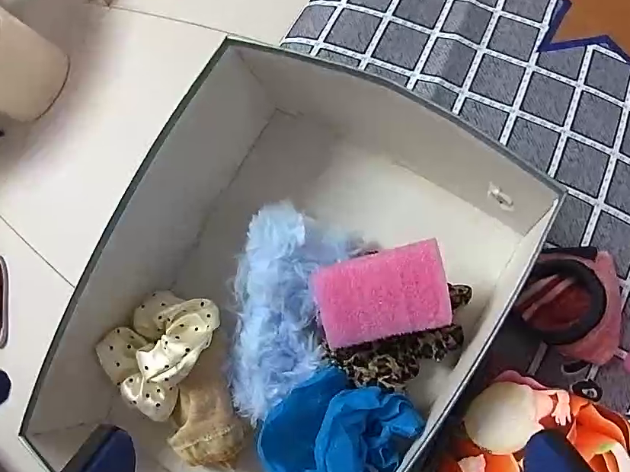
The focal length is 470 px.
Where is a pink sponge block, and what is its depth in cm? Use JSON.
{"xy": [395, 291], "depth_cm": 24.0}
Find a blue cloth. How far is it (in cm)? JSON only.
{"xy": [327, 441], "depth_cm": 20.9}
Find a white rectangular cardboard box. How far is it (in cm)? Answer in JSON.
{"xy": [268, 125], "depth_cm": 32.3}
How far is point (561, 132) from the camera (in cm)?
28.2
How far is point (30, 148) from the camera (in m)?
1.148
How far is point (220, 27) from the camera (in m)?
1.017
